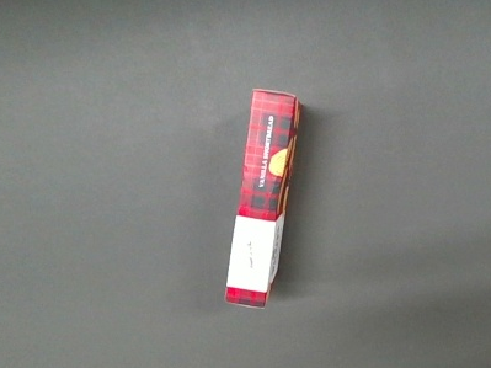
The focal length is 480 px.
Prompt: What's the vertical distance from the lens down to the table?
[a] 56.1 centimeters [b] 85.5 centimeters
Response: [a] 56.1 centimeters

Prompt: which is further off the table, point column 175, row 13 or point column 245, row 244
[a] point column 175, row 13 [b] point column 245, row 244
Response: [b] point column 245, row 244

